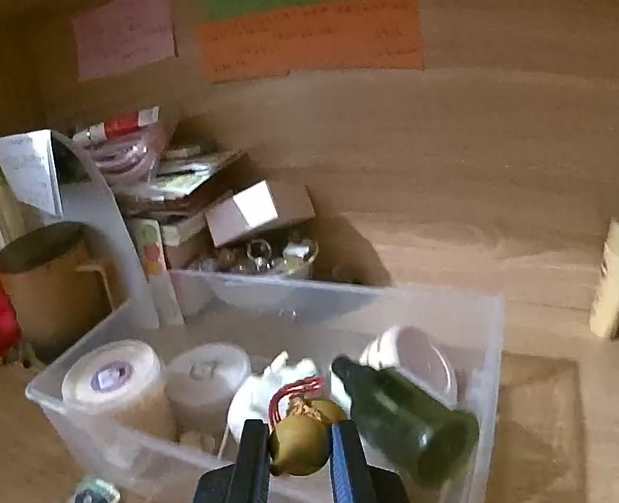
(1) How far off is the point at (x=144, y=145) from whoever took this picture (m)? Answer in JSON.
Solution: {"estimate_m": 0.370}
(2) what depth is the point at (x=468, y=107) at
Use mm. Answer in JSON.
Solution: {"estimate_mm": 339}
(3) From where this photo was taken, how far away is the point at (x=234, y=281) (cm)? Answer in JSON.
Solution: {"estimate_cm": 32.2}
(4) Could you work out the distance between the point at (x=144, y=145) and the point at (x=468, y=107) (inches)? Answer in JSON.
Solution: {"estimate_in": 10.9}
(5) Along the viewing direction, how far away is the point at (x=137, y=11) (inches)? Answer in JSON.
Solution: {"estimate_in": 15.8}
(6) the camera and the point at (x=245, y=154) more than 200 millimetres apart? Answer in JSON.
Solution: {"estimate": true}
